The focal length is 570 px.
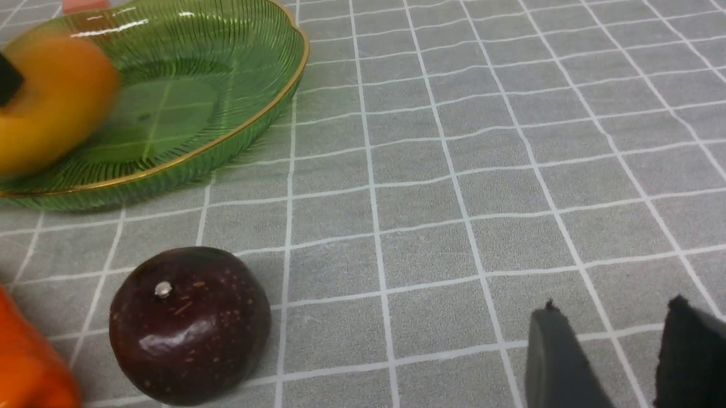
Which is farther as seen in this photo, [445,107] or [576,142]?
[445,107]

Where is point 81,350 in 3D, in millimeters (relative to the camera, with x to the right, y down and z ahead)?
(-134, 70, 280)

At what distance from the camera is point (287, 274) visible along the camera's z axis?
0.30 meters

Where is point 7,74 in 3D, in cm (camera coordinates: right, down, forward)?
(-17.7, -6.5, 29.6)

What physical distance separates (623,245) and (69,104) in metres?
0.31

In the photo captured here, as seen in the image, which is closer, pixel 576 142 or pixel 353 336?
pixel 353 336

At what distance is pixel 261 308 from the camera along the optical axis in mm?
248

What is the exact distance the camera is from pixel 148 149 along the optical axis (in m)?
0.40

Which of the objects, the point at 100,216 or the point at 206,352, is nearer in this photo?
the point at 206,352

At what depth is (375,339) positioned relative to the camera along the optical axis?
0.26 meters

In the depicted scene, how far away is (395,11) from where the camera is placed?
1.706 ft

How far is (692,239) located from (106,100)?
1.127ft

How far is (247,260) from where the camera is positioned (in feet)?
1.02

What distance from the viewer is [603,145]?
34.5 centimetres

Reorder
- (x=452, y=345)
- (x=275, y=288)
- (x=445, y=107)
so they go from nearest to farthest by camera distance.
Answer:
1. (x=452, y=345)
2. (x=275, y=288)
3. (x=445, y=107)

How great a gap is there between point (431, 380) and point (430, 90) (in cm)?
23.4

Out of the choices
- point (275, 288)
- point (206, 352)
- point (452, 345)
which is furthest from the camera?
point (275, 288)

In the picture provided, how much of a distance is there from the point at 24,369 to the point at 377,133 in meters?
0.24

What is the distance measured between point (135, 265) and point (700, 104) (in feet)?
1.17

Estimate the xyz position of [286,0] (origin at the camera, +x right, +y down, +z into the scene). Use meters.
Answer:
(-0.074, -0.197, 0.567)

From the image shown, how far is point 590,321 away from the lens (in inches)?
10.02

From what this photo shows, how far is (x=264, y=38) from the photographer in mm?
450

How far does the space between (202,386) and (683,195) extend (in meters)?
0.26
